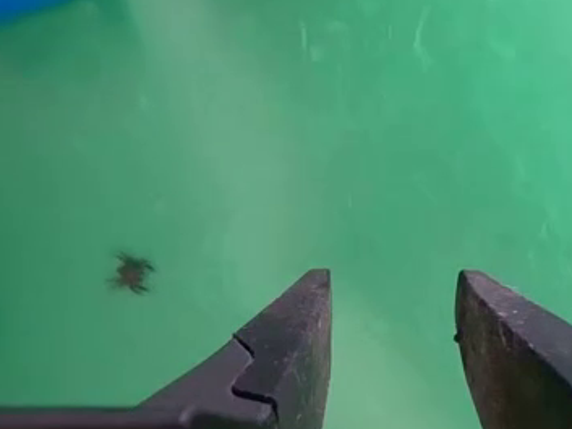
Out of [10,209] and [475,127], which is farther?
[10,209]

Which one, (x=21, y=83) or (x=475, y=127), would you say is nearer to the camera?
(x=475, y=127)

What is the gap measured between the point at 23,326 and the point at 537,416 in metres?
0.391

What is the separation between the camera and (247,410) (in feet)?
0.186

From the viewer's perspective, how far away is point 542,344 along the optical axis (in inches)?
2.70

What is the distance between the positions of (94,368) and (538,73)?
37.6cm

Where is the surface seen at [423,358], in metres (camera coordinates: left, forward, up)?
(-0.097, 0.359, -0.101)

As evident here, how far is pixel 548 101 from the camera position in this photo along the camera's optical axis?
0.355 meters

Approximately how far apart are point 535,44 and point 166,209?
0.947 ft

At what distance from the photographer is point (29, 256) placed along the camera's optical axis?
393mm

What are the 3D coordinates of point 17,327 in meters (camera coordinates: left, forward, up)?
(0.184, 0.392, -0.079)

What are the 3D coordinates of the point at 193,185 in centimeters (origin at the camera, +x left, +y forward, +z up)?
(6.3, 38.2, 2.1)

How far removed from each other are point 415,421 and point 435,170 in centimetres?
17.7

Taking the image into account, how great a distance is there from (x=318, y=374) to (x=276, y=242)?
0.941ft

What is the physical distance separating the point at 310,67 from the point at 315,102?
0.085ft

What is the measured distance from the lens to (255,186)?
0.376 m

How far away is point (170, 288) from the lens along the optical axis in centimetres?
38.1

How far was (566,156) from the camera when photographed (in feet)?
1.155

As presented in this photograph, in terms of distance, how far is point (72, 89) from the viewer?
1.295ft

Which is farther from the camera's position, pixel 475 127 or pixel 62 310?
pixel 62 310

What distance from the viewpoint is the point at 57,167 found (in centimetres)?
39.4
